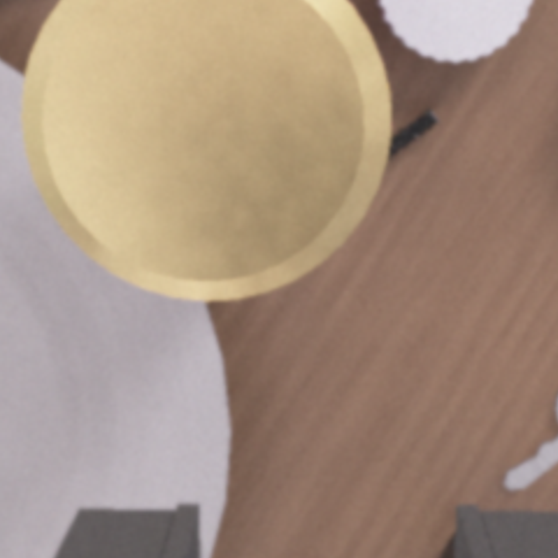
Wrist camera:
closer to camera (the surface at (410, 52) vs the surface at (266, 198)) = the surface at (266, 198)
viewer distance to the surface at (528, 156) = 28.1 centimetres
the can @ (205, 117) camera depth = 14.7 centimetres
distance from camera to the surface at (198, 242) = 15.2 centimetres
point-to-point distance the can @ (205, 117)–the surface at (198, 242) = 1.8 centimetres
